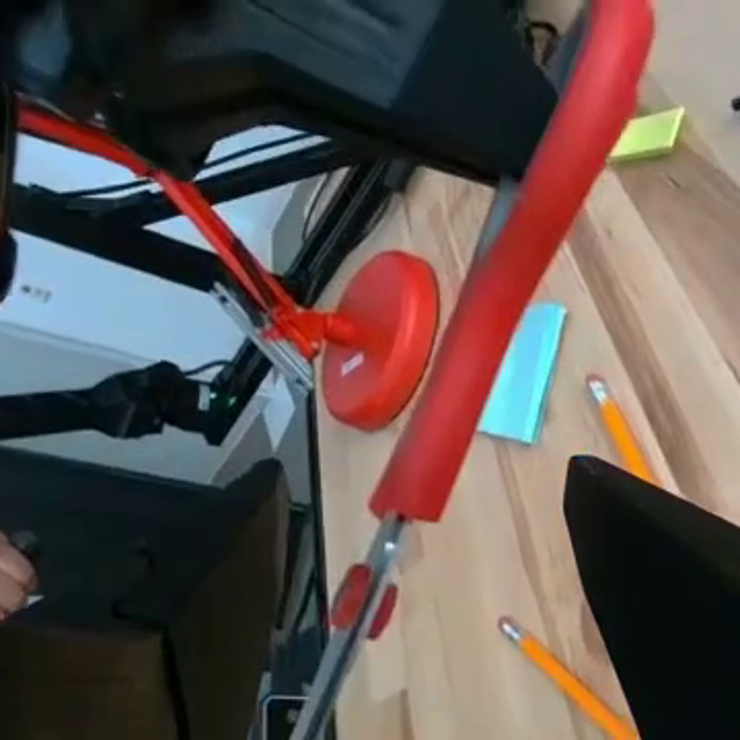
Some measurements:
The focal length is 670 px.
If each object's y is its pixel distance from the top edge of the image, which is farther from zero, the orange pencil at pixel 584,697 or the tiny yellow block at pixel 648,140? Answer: The orange pencil.
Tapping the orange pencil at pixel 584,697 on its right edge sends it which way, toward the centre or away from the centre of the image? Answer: Toward the centre.
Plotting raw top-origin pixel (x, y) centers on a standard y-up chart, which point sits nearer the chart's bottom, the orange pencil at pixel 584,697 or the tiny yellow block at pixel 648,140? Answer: The tiny yellow block.
